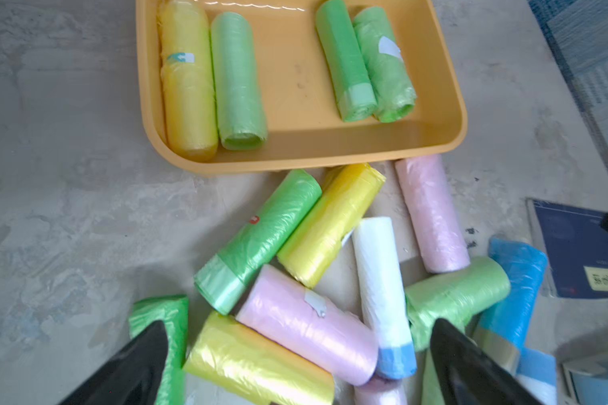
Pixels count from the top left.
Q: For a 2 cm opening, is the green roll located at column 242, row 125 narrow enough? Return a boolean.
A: false
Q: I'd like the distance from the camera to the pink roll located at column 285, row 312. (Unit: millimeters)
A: 229 mm.
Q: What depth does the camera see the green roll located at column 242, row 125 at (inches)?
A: Looks like 10.2 in.
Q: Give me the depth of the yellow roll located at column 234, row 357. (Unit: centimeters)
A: That's 21.6 cm.
